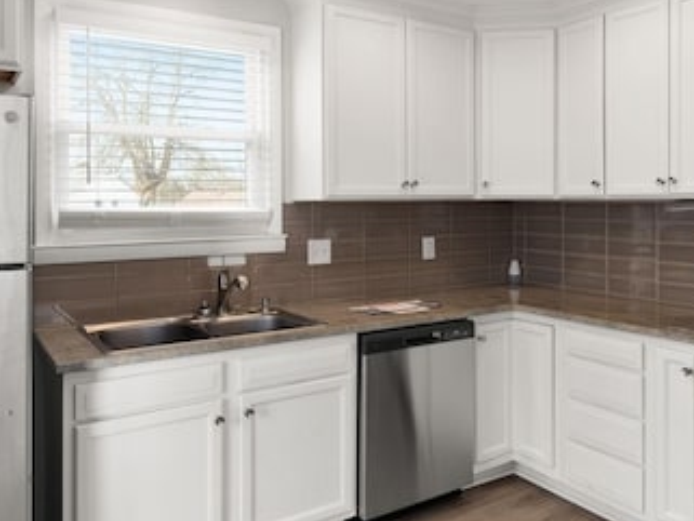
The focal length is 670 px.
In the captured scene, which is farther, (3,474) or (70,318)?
(70,318)

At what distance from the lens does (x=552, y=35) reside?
3.33m

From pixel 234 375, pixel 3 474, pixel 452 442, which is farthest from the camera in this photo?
pixel 452 442

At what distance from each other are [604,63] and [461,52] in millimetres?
732

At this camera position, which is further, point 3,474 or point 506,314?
point 506,314

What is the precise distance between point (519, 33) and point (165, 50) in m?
1.77

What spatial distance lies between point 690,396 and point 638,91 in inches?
52.9

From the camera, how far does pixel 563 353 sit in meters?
3.06

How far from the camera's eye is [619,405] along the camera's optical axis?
2.80 metres

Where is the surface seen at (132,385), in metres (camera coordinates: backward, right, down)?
(-2.38, -0.72, 0.42)

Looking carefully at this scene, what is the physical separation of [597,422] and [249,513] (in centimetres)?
150

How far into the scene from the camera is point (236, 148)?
3.20 m

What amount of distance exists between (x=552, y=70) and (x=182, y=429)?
2418mm

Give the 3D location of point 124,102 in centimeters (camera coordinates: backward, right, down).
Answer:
(-292, -95, -68)

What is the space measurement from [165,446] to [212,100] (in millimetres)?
1529

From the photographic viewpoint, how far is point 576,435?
119 inches

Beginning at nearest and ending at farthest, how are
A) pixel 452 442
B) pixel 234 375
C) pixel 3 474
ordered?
1. pixel 3 474
2. pixel 234 375
3. pixel 452 442

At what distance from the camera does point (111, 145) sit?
2910mm

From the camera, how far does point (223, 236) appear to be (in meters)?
3.17

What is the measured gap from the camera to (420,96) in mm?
3284

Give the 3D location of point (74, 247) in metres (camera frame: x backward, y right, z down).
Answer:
(-2.83, -1.10, -0.06)

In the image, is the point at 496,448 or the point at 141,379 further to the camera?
the point at 496,448

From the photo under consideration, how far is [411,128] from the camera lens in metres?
3.27
